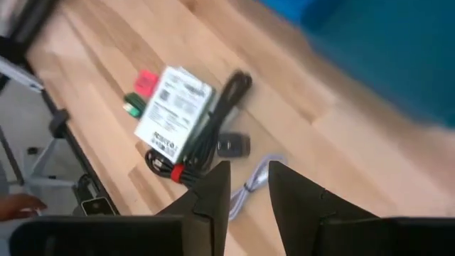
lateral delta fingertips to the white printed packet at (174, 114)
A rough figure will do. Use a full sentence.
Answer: The lateral offset of the white printed packet at (174, 114) from the gripper fingertips is 3 inches left.
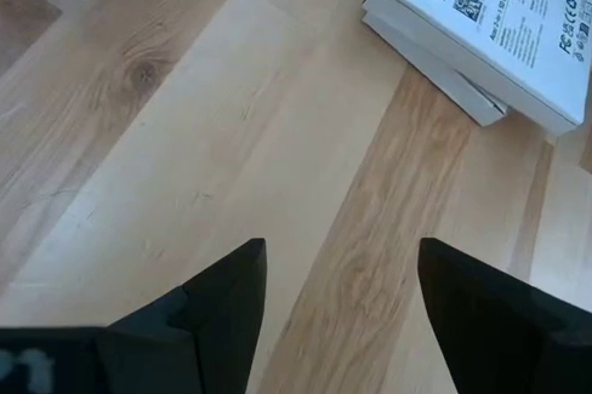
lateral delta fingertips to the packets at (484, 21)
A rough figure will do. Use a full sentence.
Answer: The lateral offset of the packets at (484, 21) from the gripper fingertips is 3 inches right.
